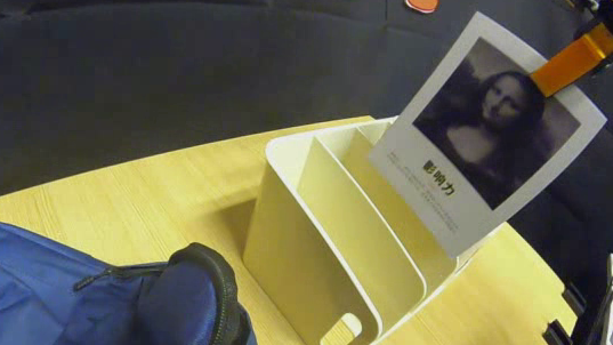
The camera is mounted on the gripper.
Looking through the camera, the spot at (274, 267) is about 42.6 cm away.
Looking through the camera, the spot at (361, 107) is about 90.5 cm away.
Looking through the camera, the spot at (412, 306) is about 38.4 cm away.
